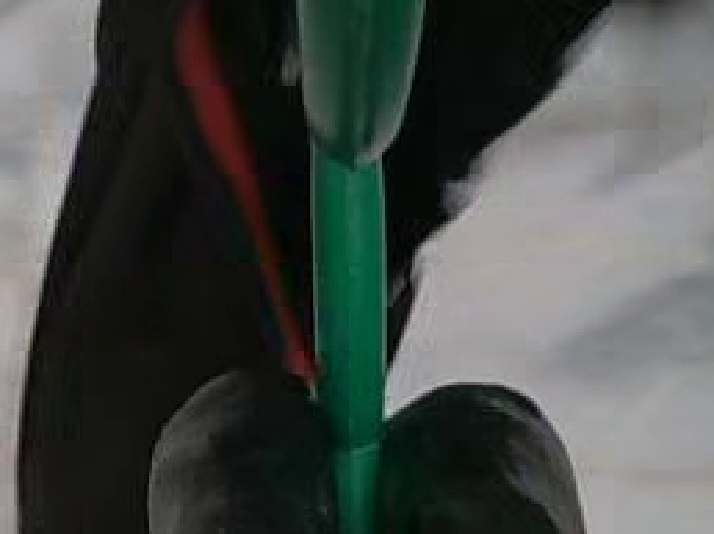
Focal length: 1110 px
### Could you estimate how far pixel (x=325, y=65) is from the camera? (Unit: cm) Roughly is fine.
It's 8 centimetres away.

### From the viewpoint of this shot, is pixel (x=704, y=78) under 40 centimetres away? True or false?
False

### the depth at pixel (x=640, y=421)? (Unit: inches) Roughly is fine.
Maybe 35 inches.

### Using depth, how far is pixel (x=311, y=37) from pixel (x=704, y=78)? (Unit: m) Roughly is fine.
Roughly 1.01 metres in a straight line.

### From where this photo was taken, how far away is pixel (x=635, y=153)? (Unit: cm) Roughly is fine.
Looks like 98 centimetres.

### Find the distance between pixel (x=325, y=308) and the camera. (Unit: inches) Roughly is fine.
Maybe 3 inches.

